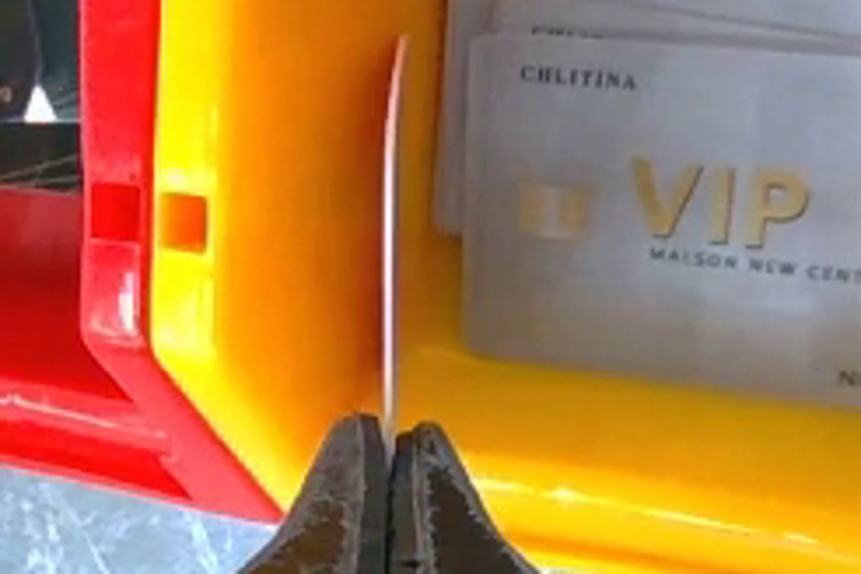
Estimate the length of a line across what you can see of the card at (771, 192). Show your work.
True span: about 5.2 cm
Edges: (757, 391), (782, 53)
Span in pixels = sqrt((782 - 757)^2 + (391 - 53)^2) = 339 px
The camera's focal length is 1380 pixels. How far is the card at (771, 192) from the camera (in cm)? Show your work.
Depth = focal length * true span / span in pixels = 1380 * 5.2 / 339 = 21.2 cm
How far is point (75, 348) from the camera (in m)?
0.231
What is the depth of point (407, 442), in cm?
13.6
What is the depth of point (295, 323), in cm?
18.2
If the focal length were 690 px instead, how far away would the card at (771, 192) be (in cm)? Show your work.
Depth = focal length * true span / span in pixels = 690 * 5.2 / 339 = 10.6 cm
